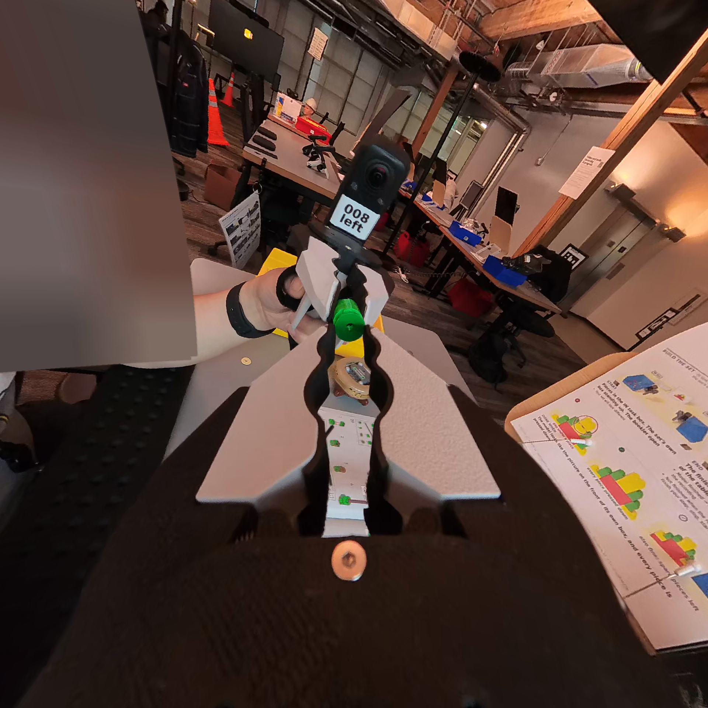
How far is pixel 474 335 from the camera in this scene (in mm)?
3187

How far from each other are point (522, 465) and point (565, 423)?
0.493m

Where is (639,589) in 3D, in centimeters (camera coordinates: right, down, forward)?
(31.8, 26.2, 33.0)

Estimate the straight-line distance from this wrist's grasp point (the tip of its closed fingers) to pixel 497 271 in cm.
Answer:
239.8

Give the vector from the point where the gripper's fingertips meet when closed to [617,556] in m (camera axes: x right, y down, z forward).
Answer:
(0.316, 0.255, 0.201)

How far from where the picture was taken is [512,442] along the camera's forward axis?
0.249 feet

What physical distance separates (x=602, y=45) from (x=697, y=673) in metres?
5.438

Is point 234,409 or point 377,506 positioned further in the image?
point 377,506

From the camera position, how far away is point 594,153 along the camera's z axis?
284.8cm

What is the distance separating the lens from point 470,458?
0.236 feet

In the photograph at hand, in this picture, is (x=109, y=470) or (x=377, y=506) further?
(x=377, y=506)

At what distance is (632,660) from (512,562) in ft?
0.058

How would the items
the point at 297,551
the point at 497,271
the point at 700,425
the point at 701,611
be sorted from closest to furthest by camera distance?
1. the point at 297,551
2. the point at 701,611
3. the point at 700,425
4. the point at 497,271

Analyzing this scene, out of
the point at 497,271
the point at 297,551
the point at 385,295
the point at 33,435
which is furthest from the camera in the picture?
the point at 497,271

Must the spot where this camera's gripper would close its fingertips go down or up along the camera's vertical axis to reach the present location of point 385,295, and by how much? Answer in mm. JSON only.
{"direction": "up", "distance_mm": 29}

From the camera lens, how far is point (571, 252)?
3.263 meters

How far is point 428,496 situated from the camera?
65mm

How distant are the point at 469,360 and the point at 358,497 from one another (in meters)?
2.443

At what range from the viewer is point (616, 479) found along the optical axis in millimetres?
390

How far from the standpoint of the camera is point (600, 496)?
0.392 m

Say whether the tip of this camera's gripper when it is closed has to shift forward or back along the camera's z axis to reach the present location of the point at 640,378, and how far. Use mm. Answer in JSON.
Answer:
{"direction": "forward", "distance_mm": 269}

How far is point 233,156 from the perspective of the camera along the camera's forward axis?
4.256 m

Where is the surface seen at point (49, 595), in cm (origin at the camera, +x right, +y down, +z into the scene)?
(-24.8, 19.7, 24.2)

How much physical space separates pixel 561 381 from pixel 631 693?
55.3 centimetres

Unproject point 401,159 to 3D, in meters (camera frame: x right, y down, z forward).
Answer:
(0.038, -0.154, 0.235)

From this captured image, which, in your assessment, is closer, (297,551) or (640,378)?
(297,551)

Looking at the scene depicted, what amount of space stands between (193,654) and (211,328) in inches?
13.31
